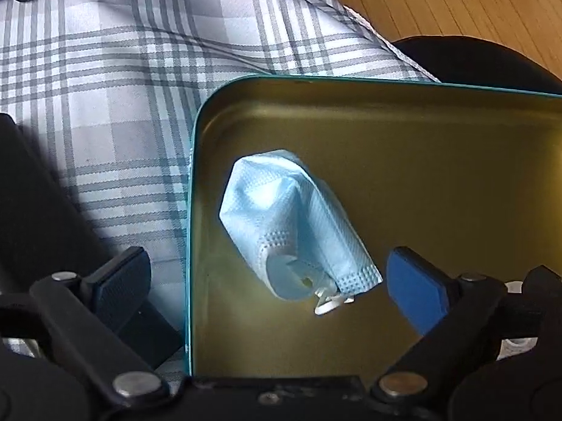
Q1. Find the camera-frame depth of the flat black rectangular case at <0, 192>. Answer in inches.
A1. Roughly 7.2 inches.

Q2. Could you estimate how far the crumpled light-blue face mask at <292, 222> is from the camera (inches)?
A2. I'd say 7.6 inches.

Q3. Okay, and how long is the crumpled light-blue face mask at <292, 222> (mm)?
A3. Probably 86 millimetres.

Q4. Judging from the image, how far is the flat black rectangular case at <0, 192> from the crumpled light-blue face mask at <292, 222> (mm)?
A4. Somewhere around 136 millimetres.

